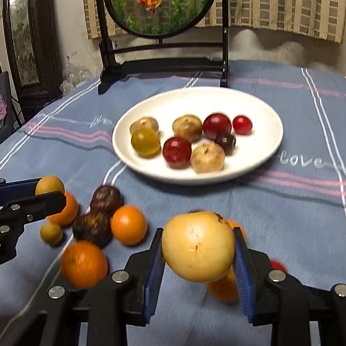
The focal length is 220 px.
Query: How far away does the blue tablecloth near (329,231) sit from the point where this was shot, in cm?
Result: around 20.9 cm
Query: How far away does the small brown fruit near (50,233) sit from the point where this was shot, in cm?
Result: around 20.5 cm
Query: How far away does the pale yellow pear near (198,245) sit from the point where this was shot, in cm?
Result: around 9.3 cm
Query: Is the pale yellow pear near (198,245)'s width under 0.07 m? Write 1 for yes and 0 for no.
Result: 1
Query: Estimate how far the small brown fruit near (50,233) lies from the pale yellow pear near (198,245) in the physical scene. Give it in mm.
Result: around 205 mm
